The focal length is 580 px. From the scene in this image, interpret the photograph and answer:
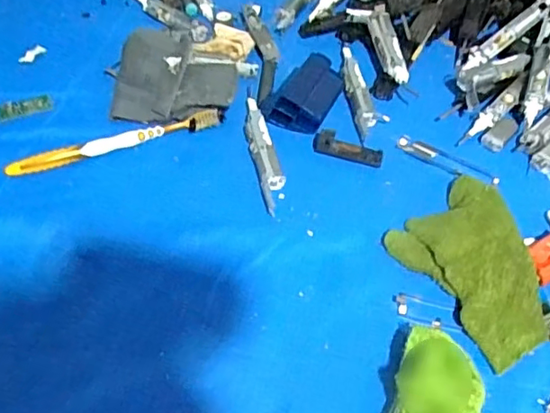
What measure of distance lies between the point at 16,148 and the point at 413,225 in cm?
33.6

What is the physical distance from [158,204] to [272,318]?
13.3cm

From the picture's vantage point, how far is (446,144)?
20.65 inches

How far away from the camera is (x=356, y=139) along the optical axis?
0.524 m

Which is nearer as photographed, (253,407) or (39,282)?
(253,407)

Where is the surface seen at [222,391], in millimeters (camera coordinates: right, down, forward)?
(-33, 119, 370)

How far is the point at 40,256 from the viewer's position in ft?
1.394

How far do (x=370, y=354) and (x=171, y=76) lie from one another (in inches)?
11.86

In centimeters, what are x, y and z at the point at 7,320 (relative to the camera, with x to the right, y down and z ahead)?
(-18.4, 7.9, 39.7)

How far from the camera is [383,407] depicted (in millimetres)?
373

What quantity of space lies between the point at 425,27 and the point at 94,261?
0.397m

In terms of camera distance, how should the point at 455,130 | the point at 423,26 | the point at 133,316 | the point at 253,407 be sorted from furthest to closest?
the point at 423,26 > the point at 455,130 > the point at 133,316 > the point at 253,407

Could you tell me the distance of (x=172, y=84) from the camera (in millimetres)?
525

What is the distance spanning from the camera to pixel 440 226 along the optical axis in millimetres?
448

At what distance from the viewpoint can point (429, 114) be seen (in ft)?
1.796

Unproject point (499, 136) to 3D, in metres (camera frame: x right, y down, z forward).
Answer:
(0.204, -0.064, 0.528)

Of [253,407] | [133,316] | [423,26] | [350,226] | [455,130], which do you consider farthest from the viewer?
[423,26]

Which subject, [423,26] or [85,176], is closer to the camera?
[85,176]

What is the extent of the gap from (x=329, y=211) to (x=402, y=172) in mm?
82

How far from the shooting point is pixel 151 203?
46.2cm

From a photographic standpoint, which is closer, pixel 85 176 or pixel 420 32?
pixel 85 176

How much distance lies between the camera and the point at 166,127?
511 millimetres

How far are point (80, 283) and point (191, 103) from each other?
0.196 metres
